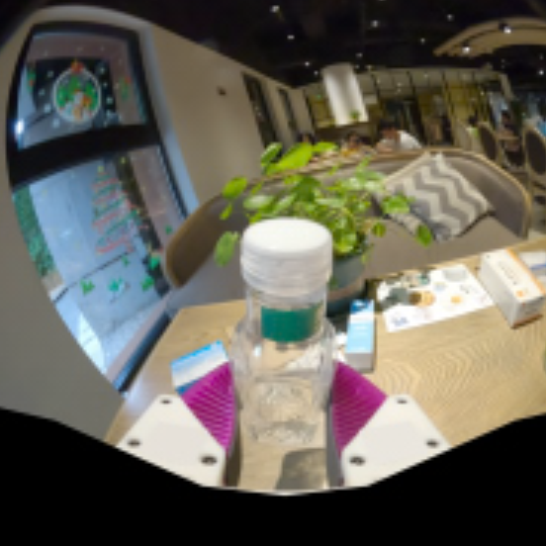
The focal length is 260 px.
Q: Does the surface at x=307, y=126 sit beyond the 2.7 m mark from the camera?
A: yes
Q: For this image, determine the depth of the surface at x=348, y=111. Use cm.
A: about 405.1 cm
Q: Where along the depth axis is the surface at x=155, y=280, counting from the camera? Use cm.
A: about 134.6 cm
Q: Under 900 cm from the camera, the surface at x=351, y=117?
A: yes
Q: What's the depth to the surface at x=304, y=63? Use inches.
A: about 147.1 in
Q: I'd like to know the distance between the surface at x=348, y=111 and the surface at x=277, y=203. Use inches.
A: about 193.8 in
